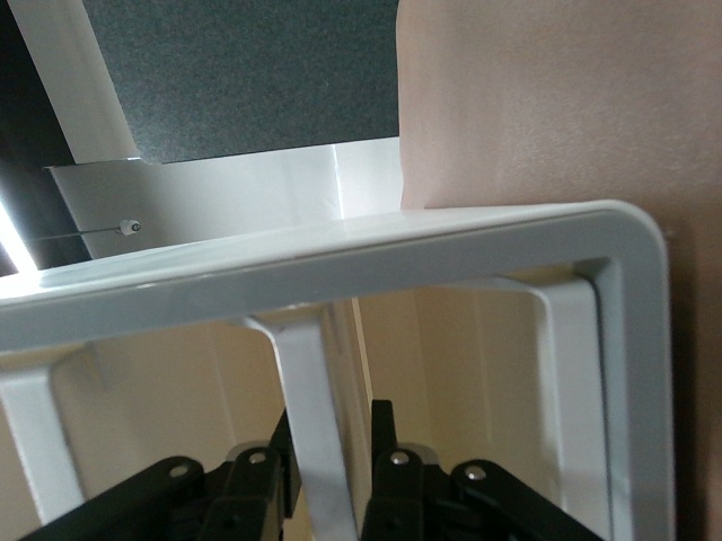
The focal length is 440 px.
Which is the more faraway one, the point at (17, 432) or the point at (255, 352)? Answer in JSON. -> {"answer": "point at (255, 352)"}
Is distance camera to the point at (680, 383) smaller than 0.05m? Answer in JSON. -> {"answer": false}
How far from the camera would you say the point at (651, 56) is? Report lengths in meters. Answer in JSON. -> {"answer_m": 0.109}
